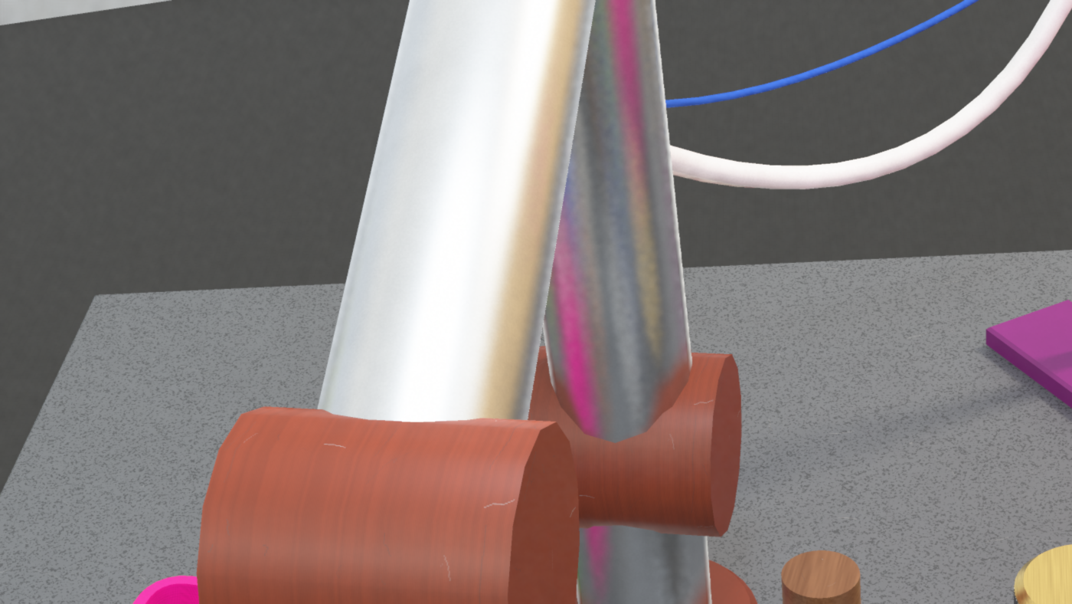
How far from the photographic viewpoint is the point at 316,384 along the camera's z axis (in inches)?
57.95

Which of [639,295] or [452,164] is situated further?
[639,295]

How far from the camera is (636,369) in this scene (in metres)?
1.058

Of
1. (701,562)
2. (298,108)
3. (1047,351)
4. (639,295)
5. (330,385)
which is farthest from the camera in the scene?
(298,108)

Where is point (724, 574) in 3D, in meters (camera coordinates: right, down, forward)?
(0.099, 0.143, 1.201)

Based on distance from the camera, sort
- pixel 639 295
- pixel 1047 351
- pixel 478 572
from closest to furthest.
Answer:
pixel 478 572
pixel 639 295
pixel 1047 351

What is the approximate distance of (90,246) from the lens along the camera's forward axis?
2994 mm

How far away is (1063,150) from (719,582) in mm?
1896

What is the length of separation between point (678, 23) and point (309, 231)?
762mm

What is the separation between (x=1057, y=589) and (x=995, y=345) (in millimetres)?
414

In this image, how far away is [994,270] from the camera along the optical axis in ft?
4.970

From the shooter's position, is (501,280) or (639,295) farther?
(639,295)

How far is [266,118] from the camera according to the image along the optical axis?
3286 mm

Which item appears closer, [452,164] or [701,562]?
[452,164]

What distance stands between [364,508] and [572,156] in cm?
34.5

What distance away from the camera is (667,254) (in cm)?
103.7

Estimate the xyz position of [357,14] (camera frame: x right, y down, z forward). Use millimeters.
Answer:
(-280, -452, 3588)

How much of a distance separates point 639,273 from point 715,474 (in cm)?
11.7

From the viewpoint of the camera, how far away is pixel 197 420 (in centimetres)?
144.8

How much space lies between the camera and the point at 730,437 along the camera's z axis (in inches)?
44.31

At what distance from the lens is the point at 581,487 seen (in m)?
1.092

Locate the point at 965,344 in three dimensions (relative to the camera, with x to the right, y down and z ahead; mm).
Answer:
(271, 27, 1439)

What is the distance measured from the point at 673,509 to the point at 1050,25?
373 mm
